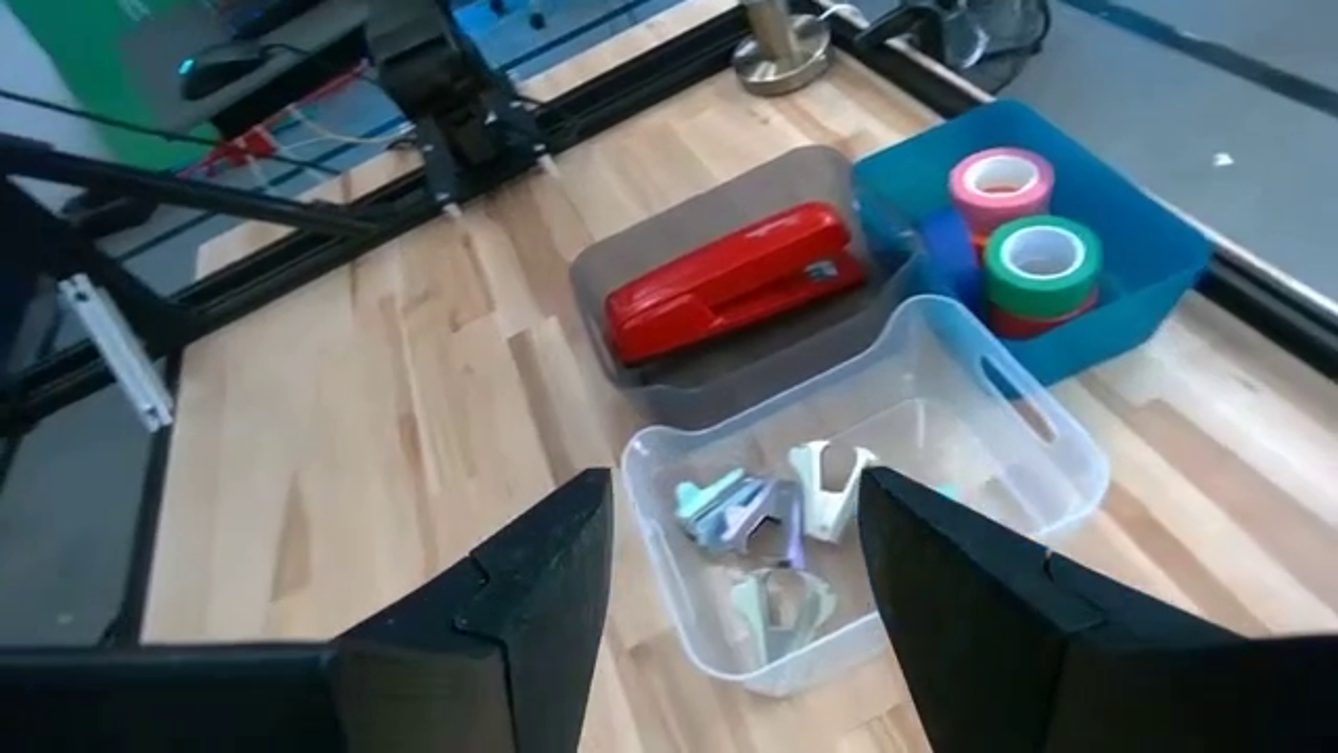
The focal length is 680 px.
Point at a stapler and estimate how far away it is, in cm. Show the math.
Position in the image: (732, 289)
Opposite edges: (606, 328), (851, 237)
Apparent size = sqrt((851 - 606)^2 + (328 - 237)^2) = 261 px
True size ≈ 17.2 cm
Depth = focal length * true size / apparent size = 680 * 17.2 / 261 = 44.8 cm
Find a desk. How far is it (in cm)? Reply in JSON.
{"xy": [421, 421], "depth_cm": 52.6}
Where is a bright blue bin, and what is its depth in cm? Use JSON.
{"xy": [1155, 258], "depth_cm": 37.5}
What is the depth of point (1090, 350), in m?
0.379
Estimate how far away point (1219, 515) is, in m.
0.330
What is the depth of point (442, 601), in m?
0.064
